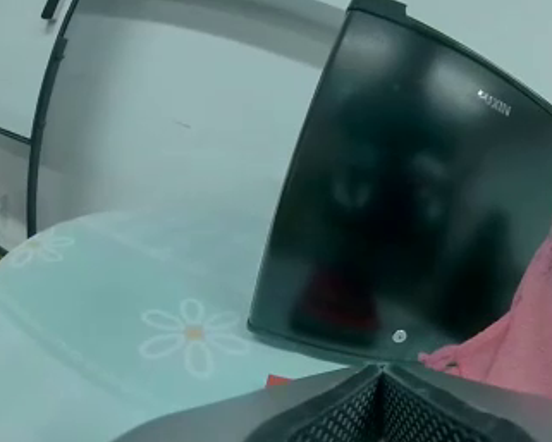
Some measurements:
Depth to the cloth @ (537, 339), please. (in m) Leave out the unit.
0.063
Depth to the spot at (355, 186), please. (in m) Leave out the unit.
0.283
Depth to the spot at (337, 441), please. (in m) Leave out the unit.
0.068
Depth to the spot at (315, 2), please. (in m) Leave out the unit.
0.662
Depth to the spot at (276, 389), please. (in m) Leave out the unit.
0.086
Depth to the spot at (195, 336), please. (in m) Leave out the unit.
0.357
